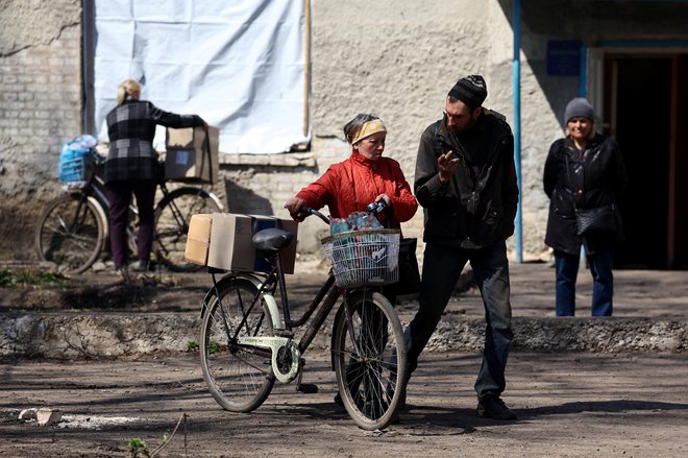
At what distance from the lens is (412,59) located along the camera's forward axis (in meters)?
28.1

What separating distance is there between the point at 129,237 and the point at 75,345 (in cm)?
924

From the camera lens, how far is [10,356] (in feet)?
56.2

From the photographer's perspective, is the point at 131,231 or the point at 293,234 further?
the point at 131,231

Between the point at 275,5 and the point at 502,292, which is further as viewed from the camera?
the point at 275,5

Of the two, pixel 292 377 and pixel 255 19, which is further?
pixel 255 19

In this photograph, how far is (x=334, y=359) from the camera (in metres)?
12.8

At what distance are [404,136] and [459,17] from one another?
4.66 ft

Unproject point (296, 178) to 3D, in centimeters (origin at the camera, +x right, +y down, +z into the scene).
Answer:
(-52, -54, 2805)

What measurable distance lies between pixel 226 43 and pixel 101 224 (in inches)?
120

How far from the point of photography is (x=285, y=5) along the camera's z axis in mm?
28016

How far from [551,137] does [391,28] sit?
2104mm

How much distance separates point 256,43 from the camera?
28.1 metres

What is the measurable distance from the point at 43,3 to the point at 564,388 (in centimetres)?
1391

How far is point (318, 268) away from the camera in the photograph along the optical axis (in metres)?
27.7

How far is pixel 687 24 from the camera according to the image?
91.1 feet

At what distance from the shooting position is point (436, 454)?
1126cm

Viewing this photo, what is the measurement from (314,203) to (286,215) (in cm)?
1496

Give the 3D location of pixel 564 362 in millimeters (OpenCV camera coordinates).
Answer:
(1449, 877, 16953)

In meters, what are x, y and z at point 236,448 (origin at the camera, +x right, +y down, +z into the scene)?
(-0.48, 0.97, 11.45)

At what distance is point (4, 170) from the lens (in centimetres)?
2783
